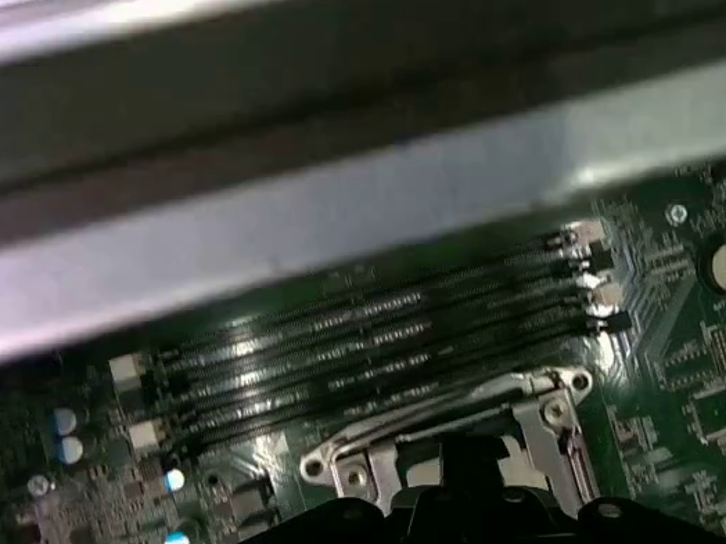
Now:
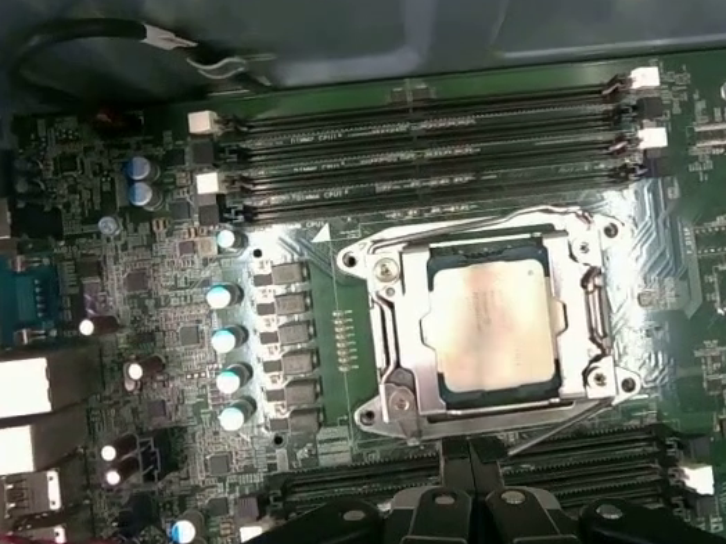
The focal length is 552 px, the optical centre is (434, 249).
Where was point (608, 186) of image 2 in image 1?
[570, 336]
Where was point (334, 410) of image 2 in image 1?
out of view
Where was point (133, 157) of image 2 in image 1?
[56, 408]
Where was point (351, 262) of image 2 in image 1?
[315, 470]
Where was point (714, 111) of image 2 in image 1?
[662, 237]
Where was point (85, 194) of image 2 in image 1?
[7, 453]
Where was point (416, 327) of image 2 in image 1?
hidden
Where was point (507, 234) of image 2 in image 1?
[475, 411]
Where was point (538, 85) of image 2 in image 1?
[480, 246]
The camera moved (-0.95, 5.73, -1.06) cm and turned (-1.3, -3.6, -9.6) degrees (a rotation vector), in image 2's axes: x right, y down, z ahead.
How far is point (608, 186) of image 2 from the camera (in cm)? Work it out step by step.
In image 1: (570, 336)
Lens distortion: small
Corrected for the turn = (570, 336) rotated by (1.3, 3.6, 9.6) degrees = (591, 349)
Parallax in y = 349 - 186 = 163 px
Pixels from centre = 349 - 249 = 100 px
Depth = (focal length * move down - pixels from centre * move ahead) / parallax = (552 * 5.73 - 100 * (-1.06)) / 163 = (3162.96 - (-106)) / 163 = 3268.96 / 163 = 20.1 cm
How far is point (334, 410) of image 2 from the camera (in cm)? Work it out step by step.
In image 1: out of view, so can't triangulate
Depth by eye: about 19.3 cm
